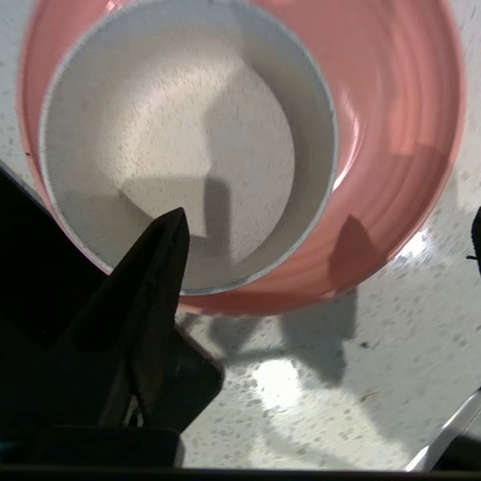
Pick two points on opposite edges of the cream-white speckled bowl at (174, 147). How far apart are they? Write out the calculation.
Real size ~ 11.3 cm
Edge pixels: (39, 147), (337, 147)
Apparent size = 337 - 39 = 298 px
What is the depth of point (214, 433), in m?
0.225
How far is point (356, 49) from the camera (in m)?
0.205
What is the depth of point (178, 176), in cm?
21.2
